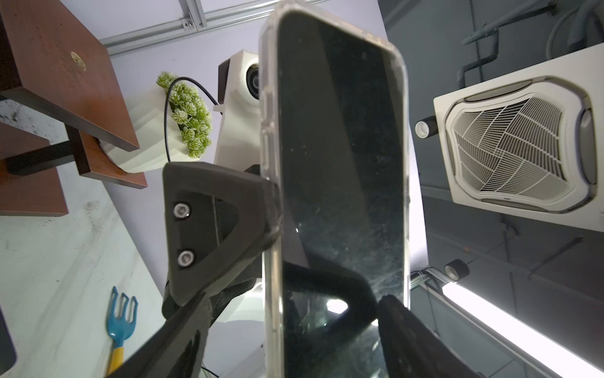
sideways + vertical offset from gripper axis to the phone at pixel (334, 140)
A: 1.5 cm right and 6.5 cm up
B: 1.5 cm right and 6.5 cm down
A
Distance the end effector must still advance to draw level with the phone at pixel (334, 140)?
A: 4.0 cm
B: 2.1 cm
B
